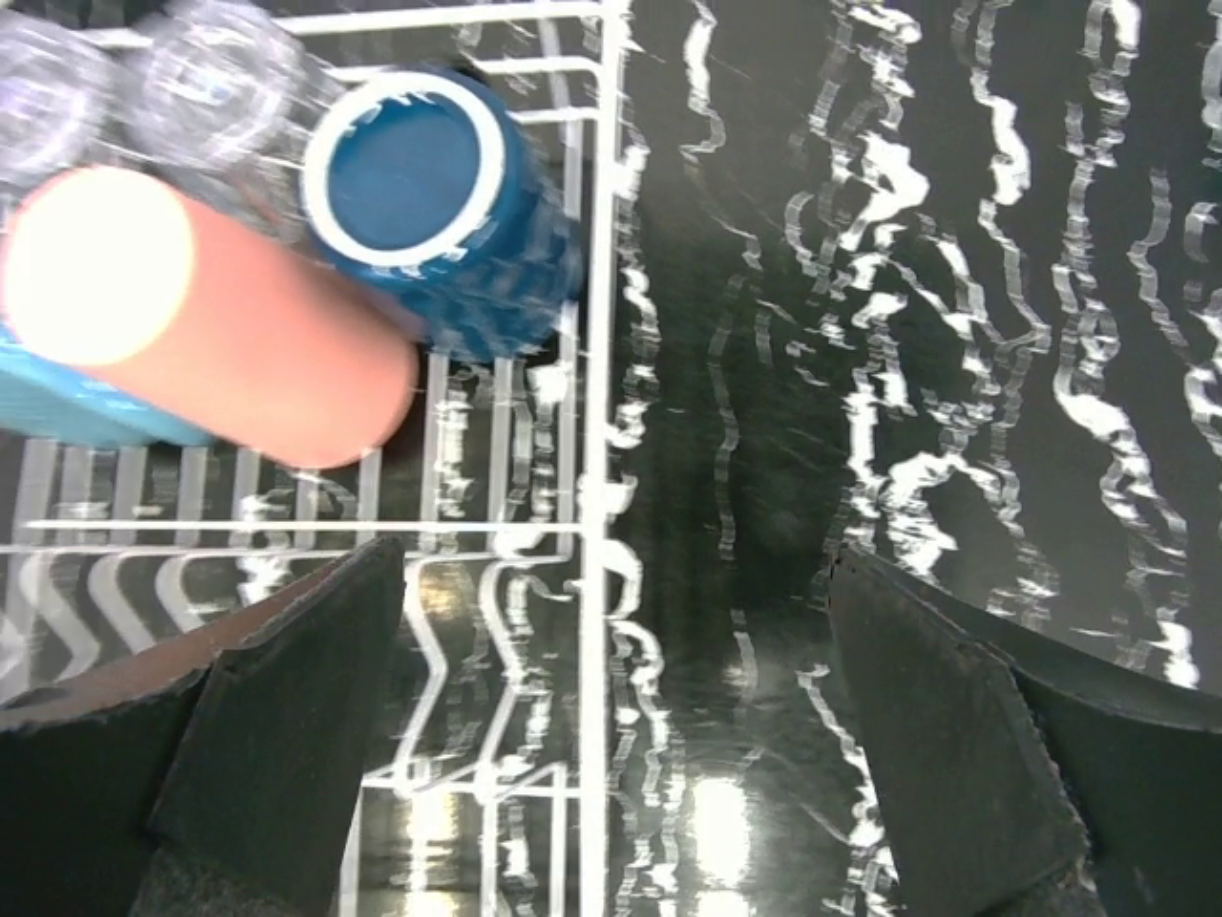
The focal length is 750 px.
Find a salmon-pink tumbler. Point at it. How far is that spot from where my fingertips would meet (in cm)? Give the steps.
Where the fingertips would meet: at (609, 564), depth: about 14.9 cm
Salmon-pink tumbler: at (134, 285), depth: about 21.3 cm
Ahead = object depth - fingertip depth = 21.3 - 14.9 = 6.4 cm
Right of the fingertips: about -13.7 cm
Down from the fingertips: about -7.1 cm
Straight-line distance = sqrt(ahead^2 + right^2 + down^2) = sqrt(6.4^2 + (-13.7)^2 + (-7.1)^2) = 16.7 cm
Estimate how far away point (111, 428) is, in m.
0.32
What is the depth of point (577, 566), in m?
0.34
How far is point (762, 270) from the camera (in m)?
0.35
